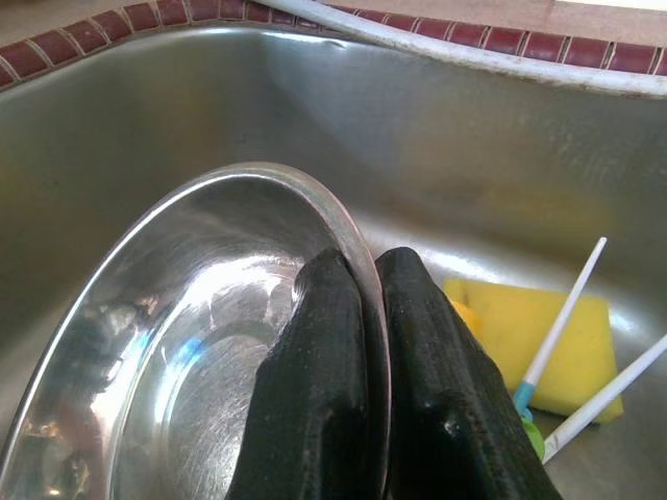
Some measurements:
Q1. Estimate, in the real 3D scene, the distance from pixel (414, 445) to pixel (385, 74). In meters, please.
A1. approximately 0.215 meters

Q2. 0.1 meters: is pixel (22, 367) farther than that from the camera? True or false?
A2. true

Q3. If I'm looking through this camera, how far away is pixel (369, 148)? In meters, please.
A3. approximately 0.272 meters

